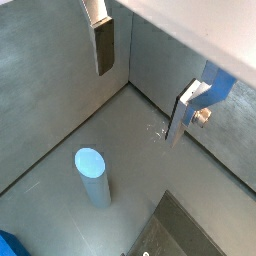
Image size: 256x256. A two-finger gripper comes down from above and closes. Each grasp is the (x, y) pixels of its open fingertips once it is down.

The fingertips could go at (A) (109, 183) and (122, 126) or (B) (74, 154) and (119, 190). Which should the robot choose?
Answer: B

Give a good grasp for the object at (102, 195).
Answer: [[89, 211], [97, 146]]

